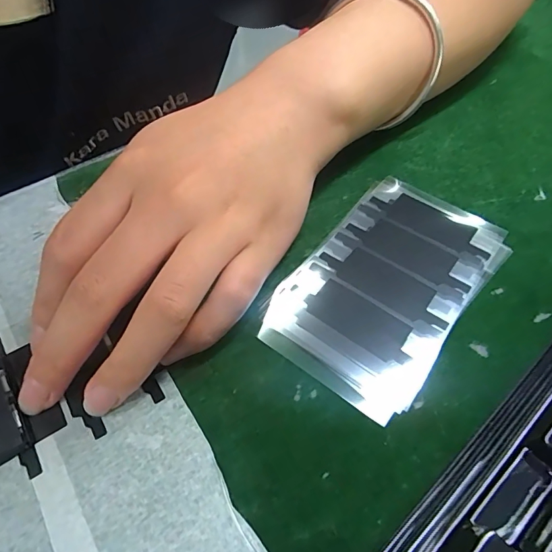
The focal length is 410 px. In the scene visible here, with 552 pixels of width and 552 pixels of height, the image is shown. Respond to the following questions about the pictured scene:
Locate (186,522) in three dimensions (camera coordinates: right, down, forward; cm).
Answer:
(-2.6, 7.3, 12.1)

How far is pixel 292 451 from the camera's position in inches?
5.21

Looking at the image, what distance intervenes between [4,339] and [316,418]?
4.75 inches

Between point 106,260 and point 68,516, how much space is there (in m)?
0.078

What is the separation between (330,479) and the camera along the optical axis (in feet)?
0.418

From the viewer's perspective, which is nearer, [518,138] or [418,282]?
[418,282]

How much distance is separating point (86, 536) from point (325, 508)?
0.070 m

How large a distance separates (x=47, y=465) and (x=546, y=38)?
391mm

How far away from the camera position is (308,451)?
0.433ft

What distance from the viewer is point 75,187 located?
20.2cm

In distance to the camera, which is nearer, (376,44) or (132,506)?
(132,506)

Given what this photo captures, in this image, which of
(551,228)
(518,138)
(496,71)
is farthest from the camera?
(496,71)

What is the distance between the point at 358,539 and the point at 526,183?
0.176 meters

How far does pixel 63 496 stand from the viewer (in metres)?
0.125

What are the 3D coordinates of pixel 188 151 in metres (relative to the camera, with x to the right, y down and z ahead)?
(-0.032, -0.045, 0.149)

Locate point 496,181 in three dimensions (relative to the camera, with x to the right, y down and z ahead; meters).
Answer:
(0.109, -0.047, 0.203)

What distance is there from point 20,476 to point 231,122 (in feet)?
0.464

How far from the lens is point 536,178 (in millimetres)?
201

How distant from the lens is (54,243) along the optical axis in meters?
0.137

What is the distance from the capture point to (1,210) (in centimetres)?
19.3

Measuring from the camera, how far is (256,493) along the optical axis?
0.409 feet

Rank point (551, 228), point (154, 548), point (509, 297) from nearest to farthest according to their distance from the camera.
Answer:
point (154, 548) → point (509, 297) → point (551, 228)

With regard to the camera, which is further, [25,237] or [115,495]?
[25,237]
